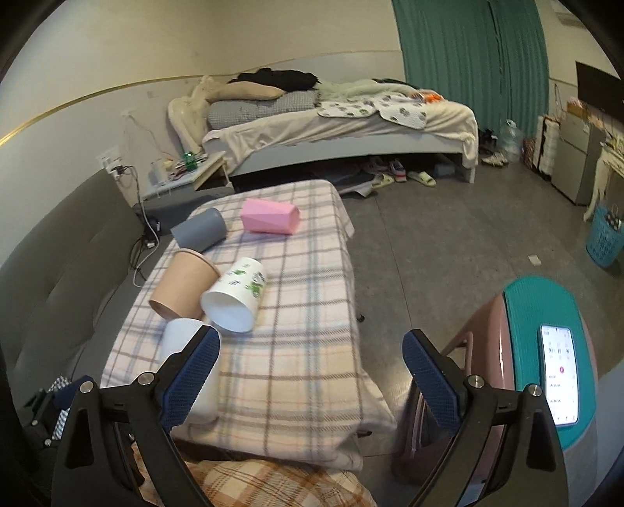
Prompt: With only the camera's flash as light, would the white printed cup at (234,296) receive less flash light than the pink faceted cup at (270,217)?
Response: no

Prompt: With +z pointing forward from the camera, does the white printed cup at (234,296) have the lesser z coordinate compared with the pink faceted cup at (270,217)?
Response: yes

